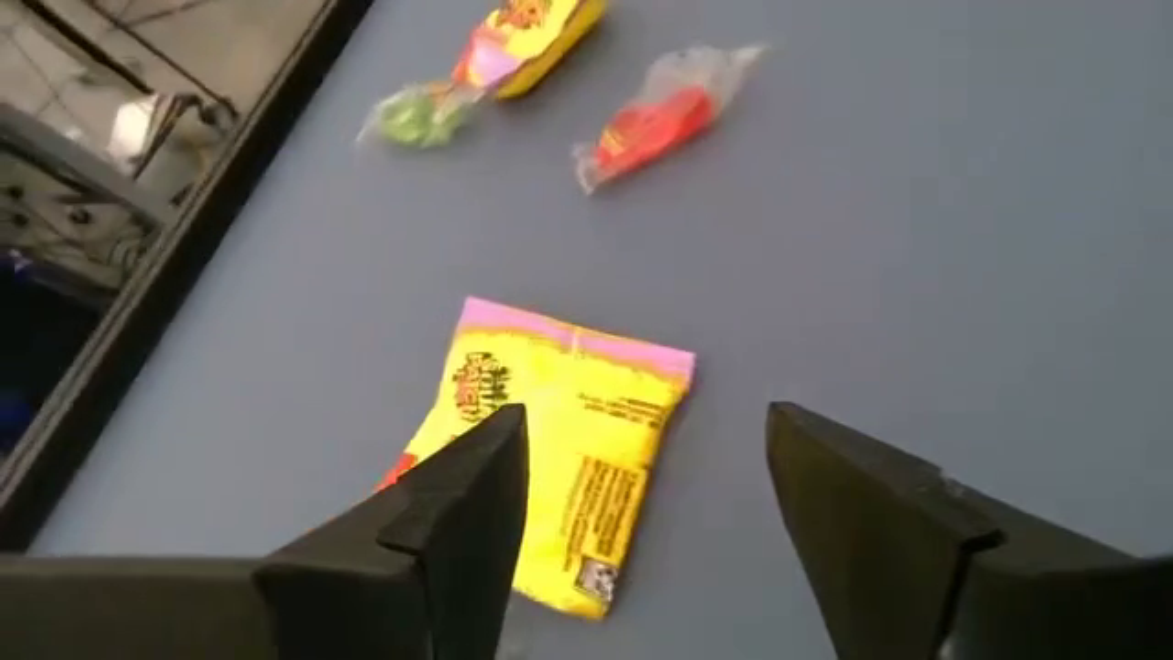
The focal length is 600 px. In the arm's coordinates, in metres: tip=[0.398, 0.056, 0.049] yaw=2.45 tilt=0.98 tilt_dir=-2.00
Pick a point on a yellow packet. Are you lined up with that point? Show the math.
Yellow packet: at (569, 466)
Going straight down, the gripper lands at: (707, 517)
Offset right in the image ≈ -0.035 m
Offset up in the image ≈ 0.016 m
Image right, in the arm's axes = (cos(yaw), sin(yaw)) = (cos(2.45), sin(2.45)) = (-0.770, 0.638)
Image up, in the arm's axes = (-sin(yaw), cos(yaw)) = (-0.638, -0.770)
Move = offset right × image right + offset up × image up = -0.035 × (-0.770, 0.638) + 0.016 × (-0.638, -0.770) = (0.017, -0.035) m
Target = tip + move = (0.398, 0.056) + (0.017, -0.035) = (0.415, 0.021) m
Distance to move = √(0.017² + (-0.035)²) = 0.039 m
Lined up (within 0.02 m)? 0.039 ≥ 0.02, so no
